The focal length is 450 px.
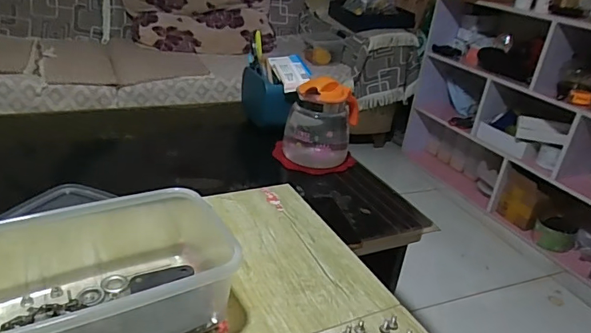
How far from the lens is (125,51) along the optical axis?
6.035ft

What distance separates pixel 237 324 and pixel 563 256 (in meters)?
1.467

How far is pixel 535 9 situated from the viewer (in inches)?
59.87

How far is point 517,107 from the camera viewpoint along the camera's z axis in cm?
165.0

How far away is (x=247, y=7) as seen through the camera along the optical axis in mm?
2079

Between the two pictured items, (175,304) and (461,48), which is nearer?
(175,304)

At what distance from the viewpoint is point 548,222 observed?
1659 millimetres

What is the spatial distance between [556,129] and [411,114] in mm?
656

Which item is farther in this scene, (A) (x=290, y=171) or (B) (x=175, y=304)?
(A) (x=290, y=171)

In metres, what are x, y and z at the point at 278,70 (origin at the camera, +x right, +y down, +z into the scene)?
(-0.043, -0.238, 1.116)

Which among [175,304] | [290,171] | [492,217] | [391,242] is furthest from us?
[492,217]

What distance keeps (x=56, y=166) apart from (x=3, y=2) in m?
0.911

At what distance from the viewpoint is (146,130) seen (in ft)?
8.121

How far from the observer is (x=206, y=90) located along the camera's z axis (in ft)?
5.476

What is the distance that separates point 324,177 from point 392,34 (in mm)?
1111

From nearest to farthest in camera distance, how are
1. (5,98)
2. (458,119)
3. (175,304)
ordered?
1. (175,304)
2. (5,98)
3. (458,119)

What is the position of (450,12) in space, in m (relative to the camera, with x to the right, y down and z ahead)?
(0.614, -0.607, 1.778)

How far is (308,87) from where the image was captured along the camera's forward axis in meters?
0.964

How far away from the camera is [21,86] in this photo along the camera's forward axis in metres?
1.440

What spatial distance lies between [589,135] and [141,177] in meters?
2.157

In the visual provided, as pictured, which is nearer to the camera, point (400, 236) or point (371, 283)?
point (371, 283)

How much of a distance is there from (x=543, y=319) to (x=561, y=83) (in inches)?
30.84

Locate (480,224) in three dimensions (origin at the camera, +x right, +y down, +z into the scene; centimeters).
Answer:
(67.5, 20.9, 163.6)
